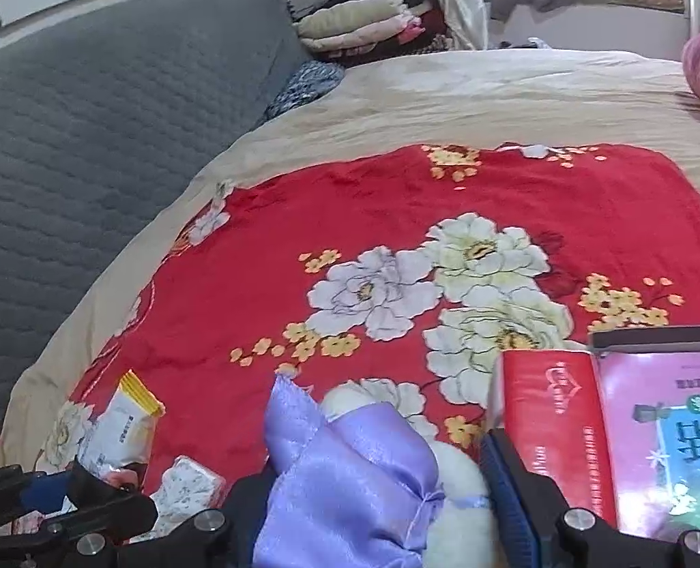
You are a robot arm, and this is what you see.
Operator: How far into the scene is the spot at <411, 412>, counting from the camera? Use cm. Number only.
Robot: 33.6
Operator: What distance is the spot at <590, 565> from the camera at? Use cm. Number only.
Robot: 5.3
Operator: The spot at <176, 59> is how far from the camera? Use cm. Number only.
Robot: 102.8
